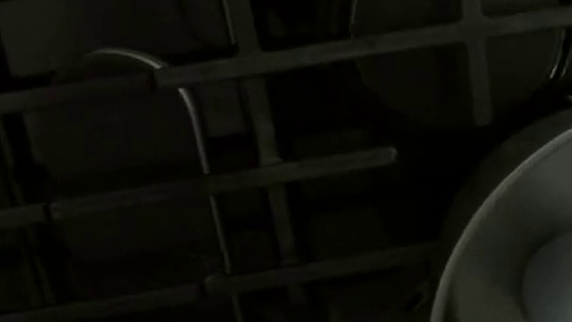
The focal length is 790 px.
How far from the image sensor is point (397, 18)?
0.384 meters

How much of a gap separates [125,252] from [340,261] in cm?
11.0

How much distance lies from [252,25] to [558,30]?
0.146 meters

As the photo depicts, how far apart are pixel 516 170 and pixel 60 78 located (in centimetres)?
23.2

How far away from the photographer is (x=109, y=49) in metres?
0.404

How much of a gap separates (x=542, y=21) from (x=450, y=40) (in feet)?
0.145

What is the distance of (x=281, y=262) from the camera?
1.299 ft

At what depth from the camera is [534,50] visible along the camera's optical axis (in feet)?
1.254

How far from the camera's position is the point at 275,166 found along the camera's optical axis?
38.0 centimetres

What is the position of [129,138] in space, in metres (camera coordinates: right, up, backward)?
(-0.076, 0.010, -0.410)

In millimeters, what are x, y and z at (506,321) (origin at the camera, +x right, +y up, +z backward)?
(112, -82, -391)

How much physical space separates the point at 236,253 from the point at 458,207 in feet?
0.427

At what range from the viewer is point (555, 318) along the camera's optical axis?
302 millimetres

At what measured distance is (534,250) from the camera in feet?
1.256

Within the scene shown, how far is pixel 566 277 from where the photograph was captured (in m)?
0.320

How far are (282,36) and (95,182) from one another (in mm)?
118

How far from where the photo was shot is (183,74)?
37.2 cm

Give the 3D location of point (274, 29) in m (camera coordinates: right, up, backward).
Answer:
(-0.004, 0.062, -0.392)
